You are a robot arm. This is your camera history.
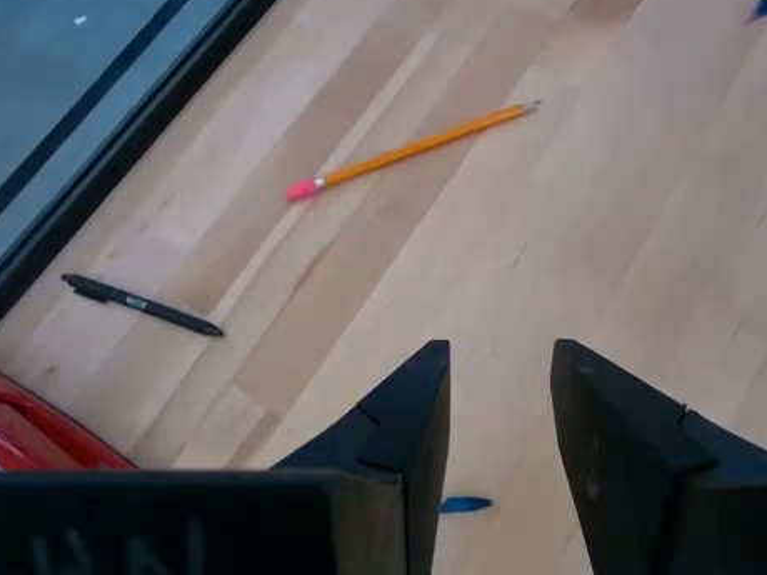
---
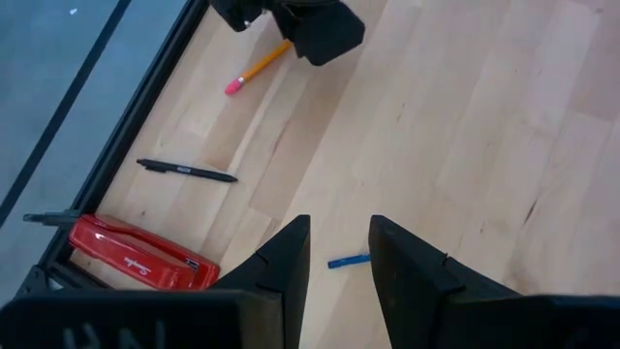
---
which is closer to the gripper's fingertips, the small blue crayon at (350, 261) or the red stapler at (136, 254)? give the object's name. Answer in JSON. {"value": "small blue crayon"}
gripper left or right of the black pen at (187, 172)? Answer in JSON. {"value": "right"}
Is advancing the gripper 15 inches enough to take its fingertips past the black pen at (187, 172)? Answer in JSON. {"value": true}
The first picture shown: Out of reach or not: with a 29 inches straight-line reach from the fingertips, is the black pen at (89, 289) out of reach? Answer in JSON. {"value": false}
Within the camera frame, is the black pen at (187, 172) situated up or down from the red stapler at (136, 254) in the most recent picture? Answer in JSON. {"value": "up"}
